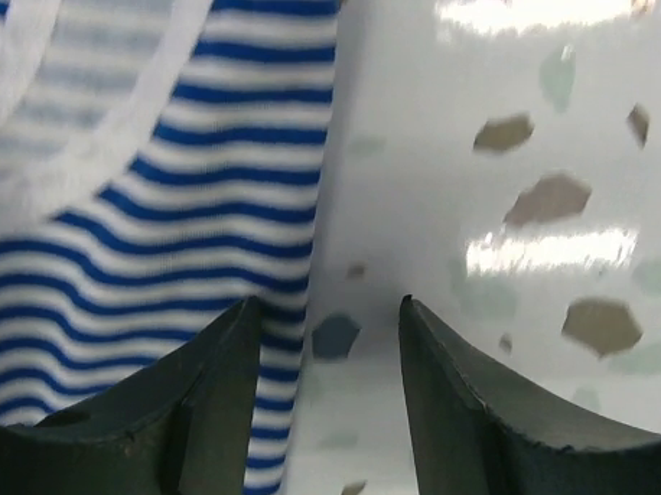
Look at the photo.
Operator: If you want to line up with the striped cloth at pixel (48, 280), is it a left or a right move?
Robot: Left.
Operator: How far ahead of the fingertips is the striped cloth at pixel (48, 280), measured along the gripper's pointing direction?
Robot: 0.9 centimeters.
